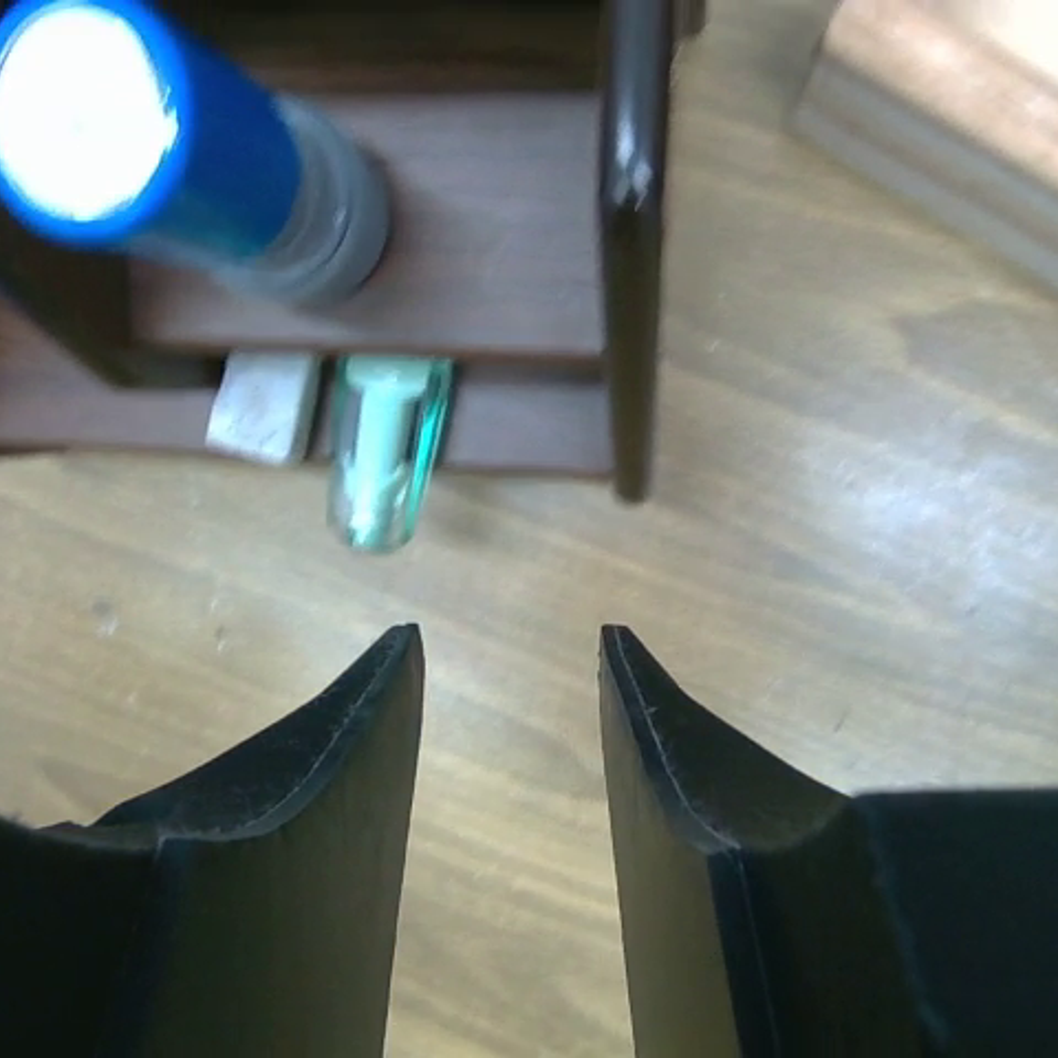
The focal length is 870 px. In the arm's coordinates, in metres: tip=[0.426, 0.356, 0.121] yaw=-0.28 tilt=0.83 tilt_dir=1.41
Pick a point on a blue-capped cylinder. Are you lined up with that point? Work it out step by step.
Blue-capped cylinder: pixel (124, 137)
Spot straight below the gripper: (570, 585)
Gap right in the image ≈ -0.034 m
Gap up in the image ≈ 0.067 m
Image right, in the arm's axes = (cos(yaw), sin(yaw)) = (cos(-0.28), sin(-0.28)) = (0.961, -0.276)
Image up, in the arm's axes = (-sin(yaw), cos(yaw)) = (0.276, 0.961)
Move = gap right × image right + gap up × image up = -0.034 × (0.961, -0.276) + 0.067 × (0.276, 0.961) = (-0.014, 0.074) m
New position = tip + move = (0.426, 0.356) + (-0.014, 0.074) = (0.412, 0.430) m
Distance to move = √((-0.014)² + 0.074²) = 0.075 m
Lined up (within 0.02 m)? 0.075 ≥ 0.02, so no
